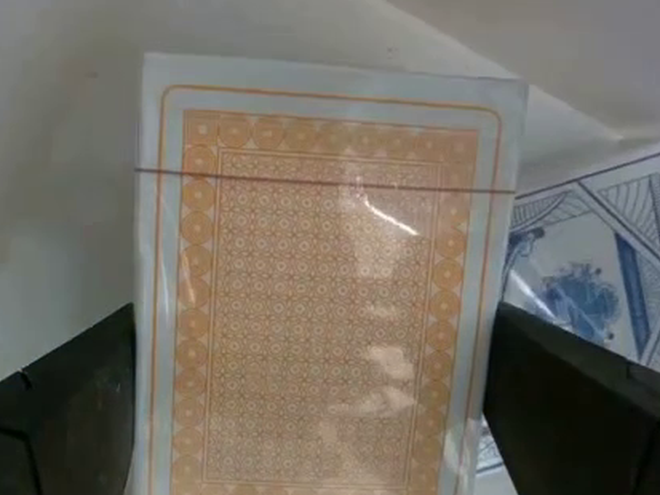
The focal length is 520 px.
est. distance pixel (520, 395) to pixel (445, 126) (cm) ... 4.6
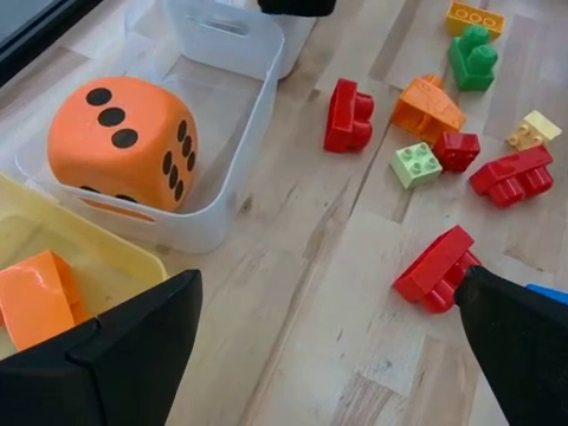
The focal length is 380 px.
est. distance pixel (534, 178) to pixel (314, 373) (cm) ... 25.1
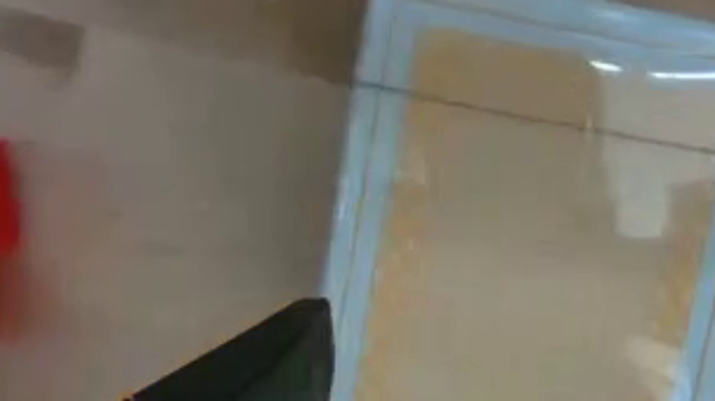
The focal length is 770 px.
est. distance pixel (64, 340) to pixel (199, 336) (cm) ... 2.5
